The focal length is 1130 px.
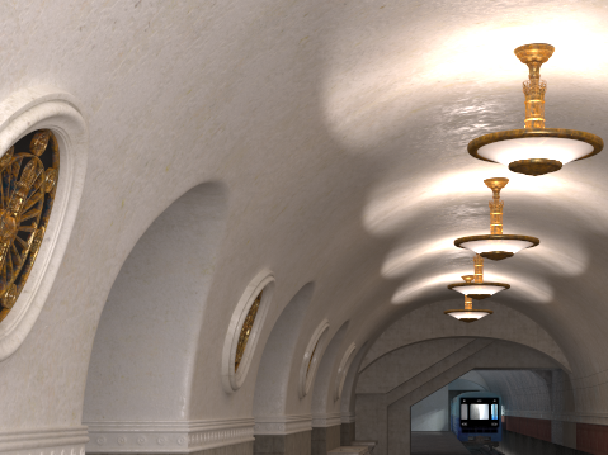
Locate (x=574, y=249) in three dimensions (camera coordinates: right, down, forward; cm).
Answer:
(402, 31, 1652)

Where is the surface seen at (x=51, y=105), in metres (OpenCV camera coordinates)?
(-1.00, -0.48, 4.64)

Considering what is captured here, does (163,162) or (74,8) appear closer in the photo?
(74,8)

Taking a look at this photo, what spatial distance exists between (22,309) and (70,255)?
0.67 m

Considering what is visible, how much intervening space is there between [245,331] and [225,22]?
17.2 feet

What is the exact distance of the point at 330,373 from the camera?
68.1 feet

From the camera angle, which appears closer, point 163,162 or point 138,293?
point 163,162

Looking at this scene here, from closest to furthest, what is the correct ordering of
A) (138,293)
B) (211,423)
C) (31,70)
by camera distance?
(31,70)
(138,293)
(211,423)

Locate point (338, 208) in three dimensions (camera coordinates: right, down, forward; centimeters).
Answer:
(35, -19, 1155)

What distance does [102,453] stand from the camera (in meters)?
8.99

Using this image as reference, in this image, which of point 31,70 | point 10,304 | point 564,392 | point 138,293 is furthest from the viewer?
point 564,392

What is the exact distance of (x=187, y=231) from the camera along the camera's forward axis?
8.54m

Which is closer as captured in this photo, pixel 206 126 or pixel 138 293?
pixel 206 126

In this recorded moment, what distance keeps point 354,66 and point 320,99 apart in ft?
1.25

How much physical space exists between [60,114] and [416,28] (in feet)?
11.5

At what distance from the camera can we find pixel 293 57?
6.96 metres

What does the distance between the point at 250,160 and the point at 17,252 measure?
10.3ft

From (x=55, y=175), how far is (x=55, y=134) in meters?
0.26

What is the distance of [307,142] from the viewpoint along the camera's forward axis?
8742 mm

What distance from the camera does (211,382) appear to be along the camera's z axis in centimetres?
983

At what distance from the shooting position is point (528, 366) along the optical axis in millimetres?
29272

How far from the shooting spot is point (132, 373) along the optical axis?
29.7 ft

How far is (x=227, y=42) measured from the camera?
608 cm
